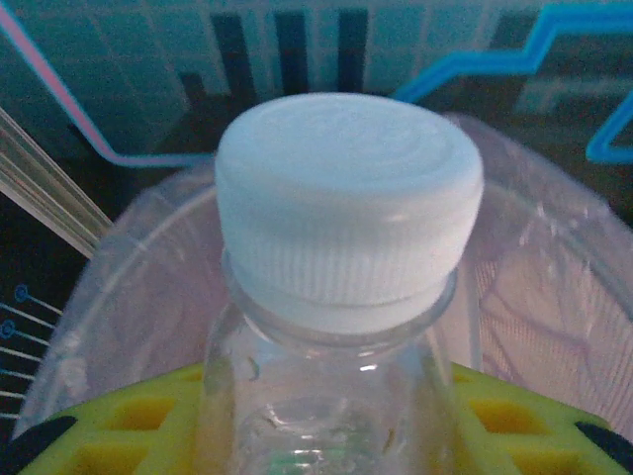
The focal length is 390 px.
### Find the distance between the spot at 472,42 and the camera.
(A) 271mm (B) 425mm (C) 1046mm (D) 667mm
(A) 271mm

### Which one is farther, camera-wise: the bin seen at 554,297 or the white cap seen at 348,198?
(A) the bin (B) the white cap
(A) the bin

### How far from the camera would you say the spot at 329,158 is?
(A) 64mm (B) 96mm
(A) 64mm

